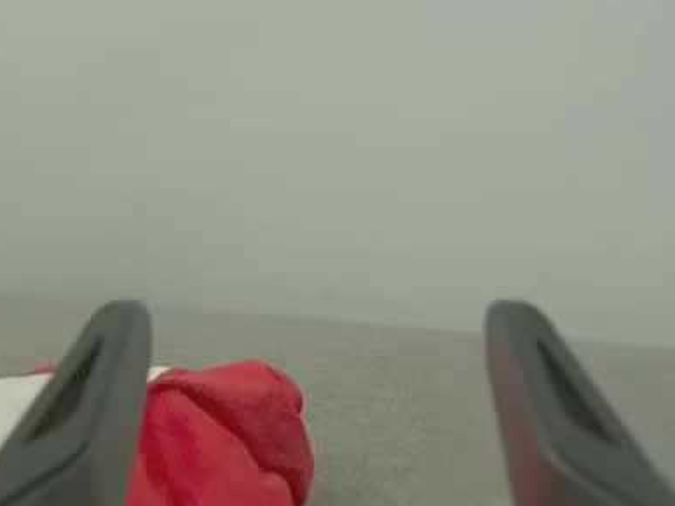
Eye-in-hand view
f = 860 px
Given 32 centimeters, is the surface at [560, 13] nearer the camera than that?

No.

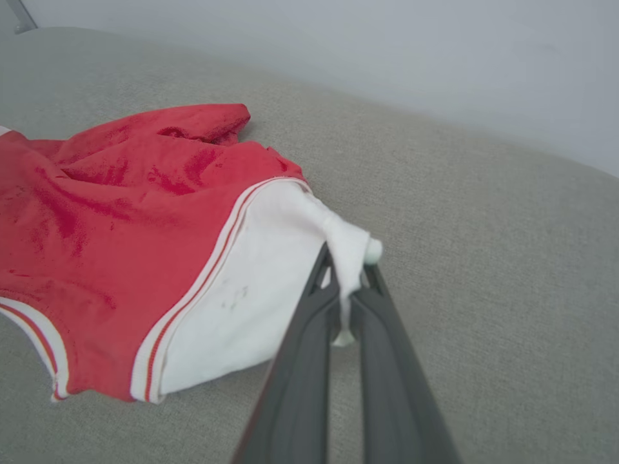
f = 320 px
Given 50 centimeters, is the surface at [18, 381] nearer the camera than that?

Yes.

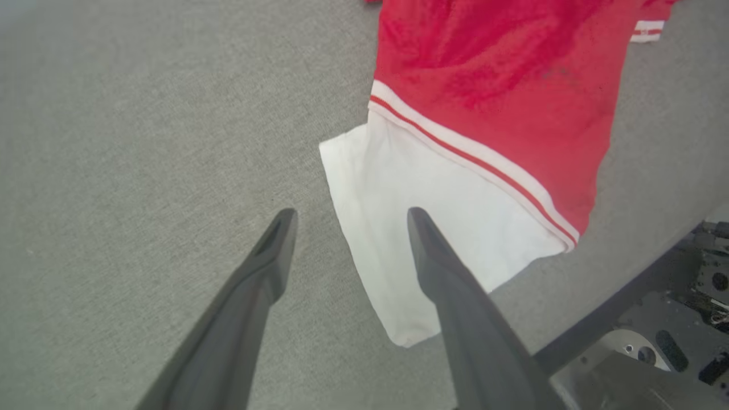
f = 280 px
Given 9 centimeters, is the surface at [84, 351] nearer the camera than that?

No.

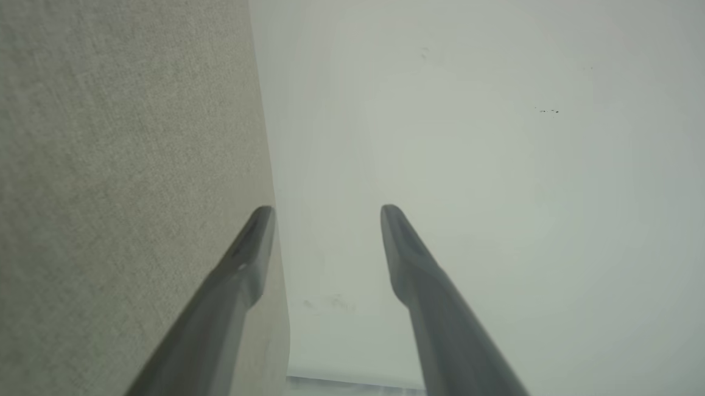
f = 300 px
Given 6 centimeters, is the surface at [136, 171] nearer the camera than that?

No.

